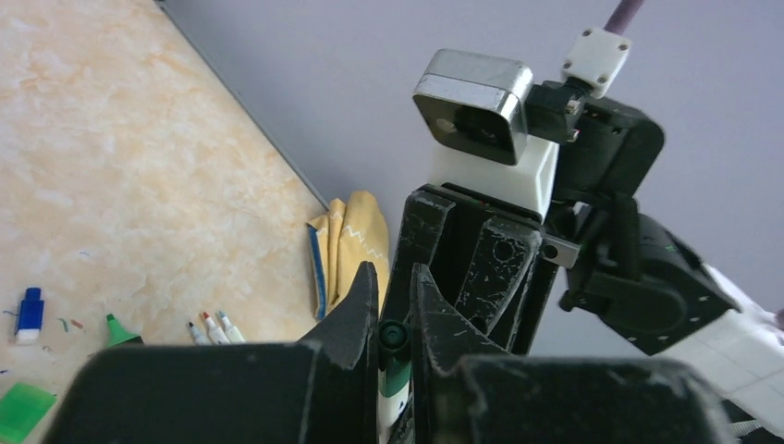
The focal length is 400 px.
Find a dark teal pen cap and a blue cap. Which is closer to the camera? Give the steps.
Dark teal pen cap: pixel (395, 337), depth ~ 12.4 cm
Blue cap: pixel (30, 313), depth ~ 28.6 cm
Depths: 12.4 < 28.6
Closer to the camera: dark teal pen cap
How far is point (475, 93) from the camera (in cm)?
14.8
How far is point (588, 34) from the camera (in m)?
0.150
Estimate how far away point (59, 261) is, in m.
0.325
